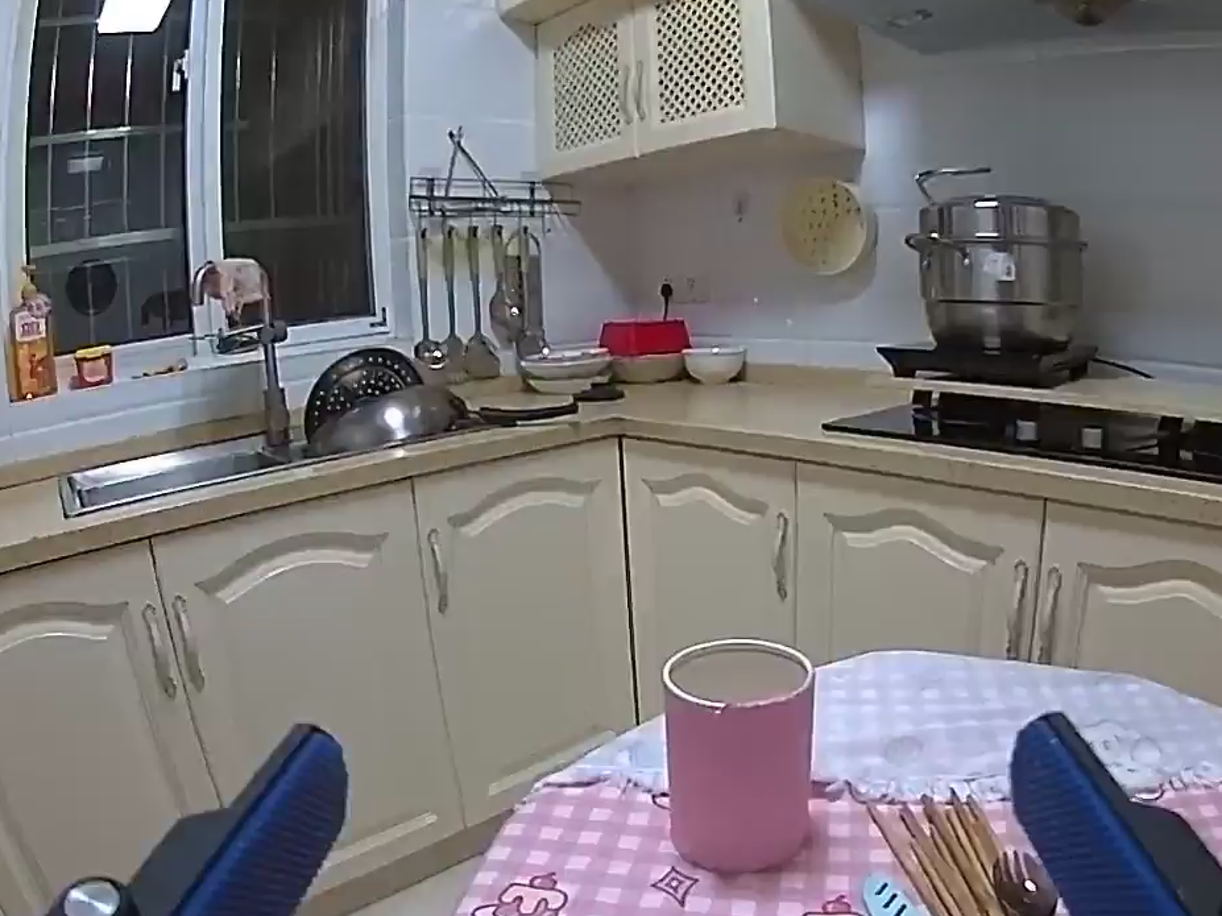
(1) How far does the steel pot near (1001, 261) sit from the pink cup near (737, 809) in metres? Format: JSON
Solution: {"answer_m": 1.015}
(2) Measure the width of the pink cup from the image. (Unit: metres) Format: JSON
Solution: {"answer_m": 0.076}
